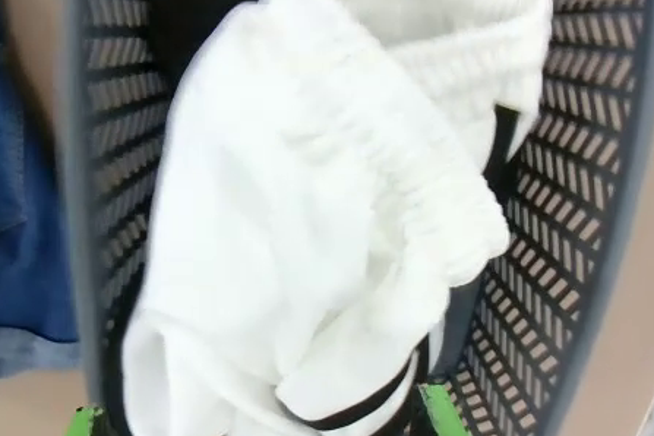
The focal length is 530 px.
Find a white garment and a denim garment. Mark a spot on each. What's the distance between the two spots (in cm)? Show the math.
White garment: pixel (324, 207), depth ≈ 17.1 cm
Denim garment: pixel (31, 255), depth ≈ 29.9 cm
Difference across the image ≈ 16.7 cm
Depth difference = 29.9 - 17.1 = 12.8 cm
Distance = √(difference across the image² + depth difference²) = √(16.7² + 12.8²) = 21.0 cm
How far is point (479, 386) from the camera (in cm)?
31.7
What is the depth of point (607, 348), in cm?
35.5
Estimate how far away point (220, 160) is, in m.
0.176
